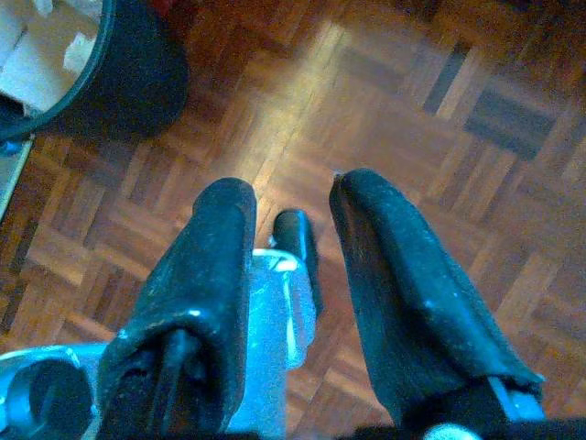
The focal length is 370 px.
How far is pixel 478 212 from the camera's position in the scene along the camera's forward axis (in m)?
0.64

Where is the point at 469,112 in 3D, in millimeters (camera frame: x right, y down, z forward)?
(310, -180, 629)

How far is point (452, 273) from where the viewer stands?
2.38 inches

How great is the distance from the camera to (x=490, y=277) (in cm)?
64.8

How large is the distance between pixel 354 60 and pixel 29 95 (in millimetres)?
509

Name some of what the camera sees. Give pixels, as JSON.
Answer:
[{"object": "bin", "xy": [119, 73]}]

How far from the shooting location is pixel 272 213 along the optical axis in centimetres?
67.1

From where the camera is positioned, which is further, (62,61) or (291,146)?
(291,146)

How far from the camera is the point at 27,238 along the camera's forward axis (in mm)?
736

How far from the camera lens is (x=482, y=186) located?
2.084 feet

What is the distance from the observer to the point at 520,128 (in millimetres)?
623

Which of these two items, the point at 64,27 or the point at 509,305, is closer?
the point at 64,27

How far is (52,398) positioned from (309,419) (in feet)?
1.71

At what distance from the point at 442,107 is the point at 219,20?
0.42m

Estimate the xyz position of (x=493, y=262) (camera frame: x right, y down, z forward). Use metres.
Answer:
(0.361, 0.082, 0.646)

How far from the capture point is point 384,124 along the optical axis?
2.095 ft

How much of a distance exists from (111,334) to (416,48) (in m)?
0.78
